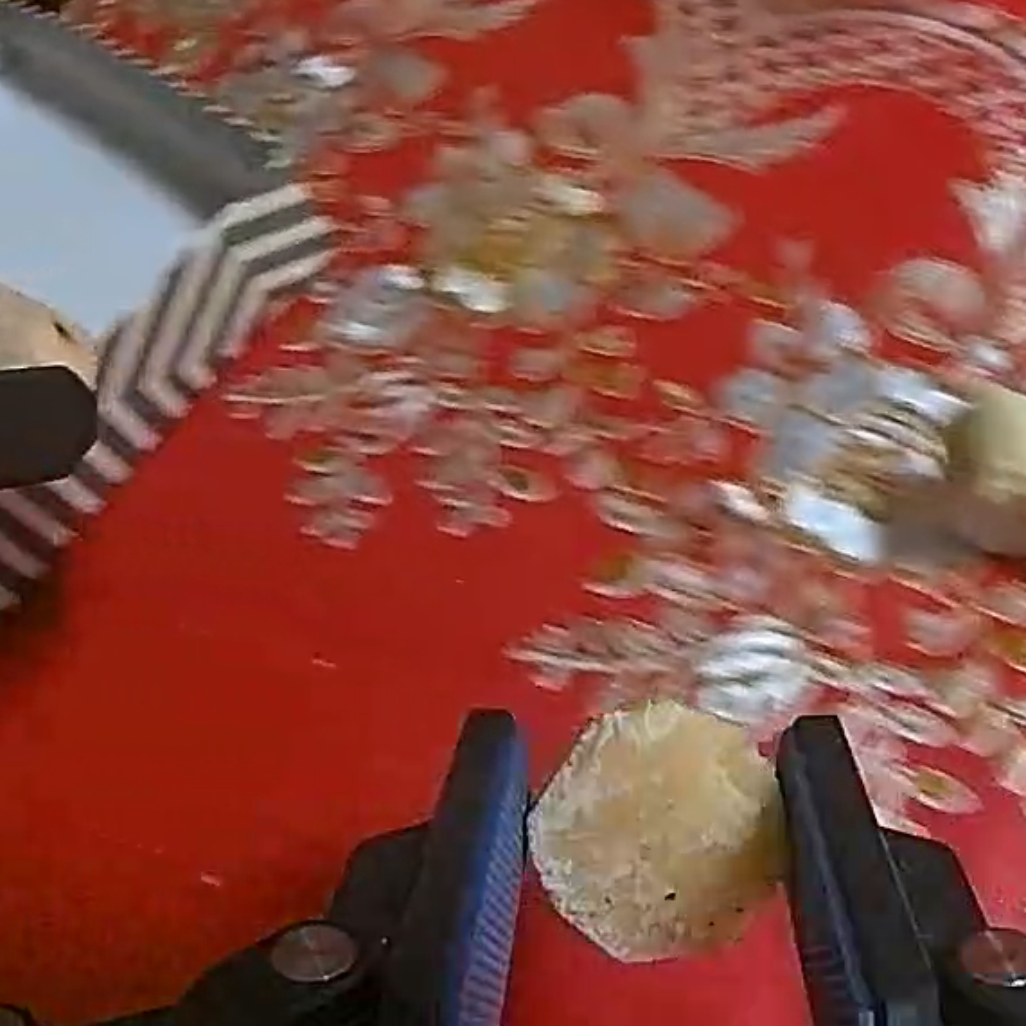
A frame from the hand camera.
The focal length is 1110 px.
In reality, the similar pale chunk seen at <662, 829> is 2.6 centimetres wide.
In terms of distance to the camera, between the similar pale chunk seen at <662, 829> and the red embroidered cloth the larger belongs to the red embroidered cloth.
